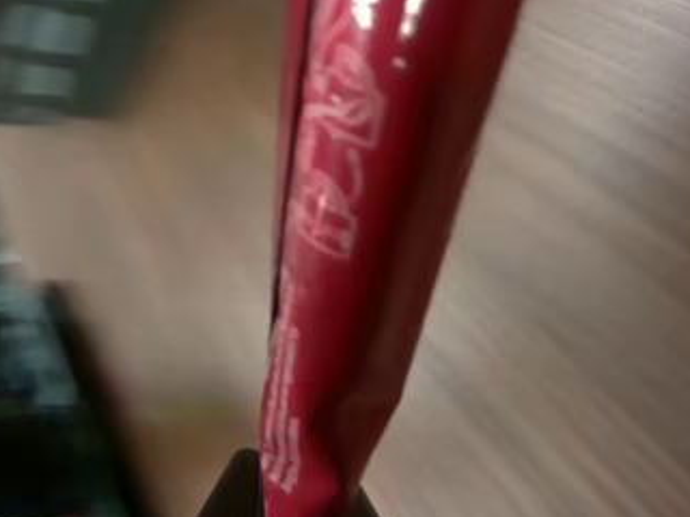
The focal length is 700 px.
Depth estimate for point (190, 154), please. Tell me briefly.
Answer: Estimated at 15.3 inches.
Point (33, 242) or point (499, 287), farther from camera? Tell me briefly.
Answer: Farther: point (33, 242)
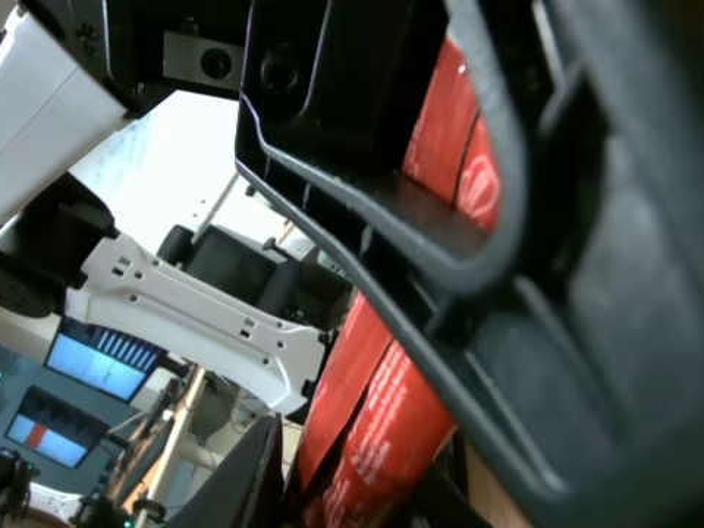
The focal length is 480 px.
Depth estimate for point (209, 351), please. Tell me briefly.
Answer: Estimated at 14.2 inches.
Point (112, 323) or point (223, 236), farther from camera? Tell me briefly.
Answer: Farther: point (223, 236)
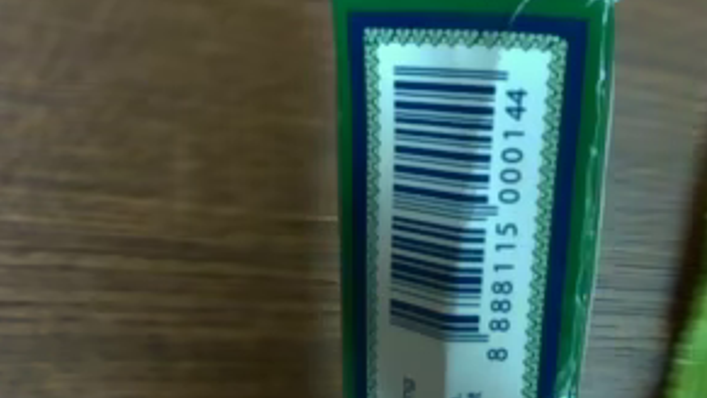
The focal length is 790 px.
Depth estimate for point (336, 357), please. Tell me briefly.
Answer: Estimated at 4.8 inches.
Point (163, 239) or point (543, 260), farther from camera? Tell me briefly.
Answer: Farther: point (163, 239)
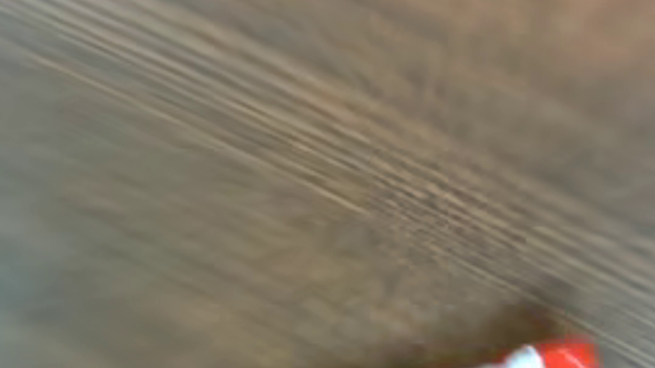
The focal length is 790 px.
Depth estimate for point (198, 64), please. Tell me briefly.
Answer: Estimated at 5.1 inches.
